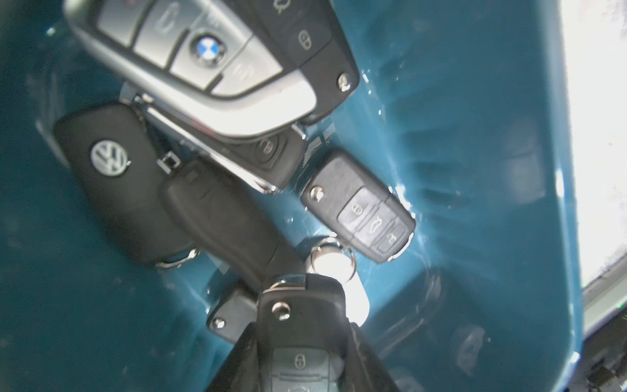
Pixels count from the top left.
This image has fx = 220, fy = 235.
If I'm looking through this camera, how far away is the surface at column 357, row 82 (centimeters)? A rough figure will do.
It's roughly 9cm from the lens.
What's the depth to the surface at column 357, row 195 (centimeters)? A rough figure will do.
Roughly 11cm.
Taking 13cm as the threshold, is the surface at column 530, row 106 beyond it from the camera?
no
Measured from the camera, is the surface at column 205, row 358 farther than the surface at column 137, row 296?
yes
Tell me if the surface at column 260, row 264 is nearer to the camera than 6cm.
no
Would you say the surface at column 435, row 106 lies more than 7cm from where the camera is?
yes
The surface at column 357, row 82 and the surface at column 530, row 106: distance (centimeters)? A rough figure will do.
Estimated: 6cm.
